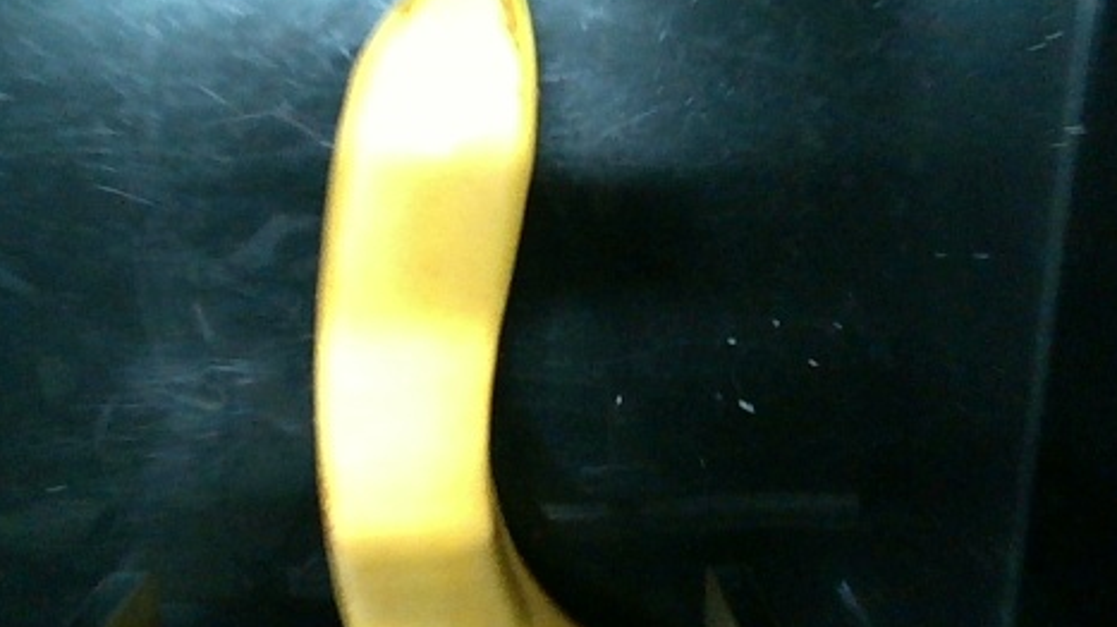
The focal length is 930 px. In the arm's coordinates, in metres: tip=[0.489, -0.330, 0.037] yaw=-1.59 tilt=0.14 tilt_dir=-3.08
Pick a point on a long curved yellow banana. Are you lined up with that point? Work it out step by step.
Long curved yellow banana: at (422, 422)
Where the gripper would land: (439, 567)
Gap right in the image ~ -0.003 m
Gap up in the image ~ 0.029 m
Image right, in the arm's axes = (cos(yaw), sin(yaw)) = (cos(-1.59), sin(-1.59)) = (-0.019, -1.000)
Image up, in the arm's axes = (-sin(yaw), cos(yaw)) = (1.000, -0.019)
Move = gap right * image right + gap up * image up = -0.003 * (-0.019, -1.000) + 0.029 * (1.000, -0.019) = (0.029, 0.002) m
Goal = tip + move = (0.489, -0.330) + (0.029, 0.002) = (0.518, -0.328) m
Length of the move = sqrt(0.029**2 + 0.002**2) = 0.029 m
Lined up (within 0.02 m)? 0.029 >= 0.02, so no
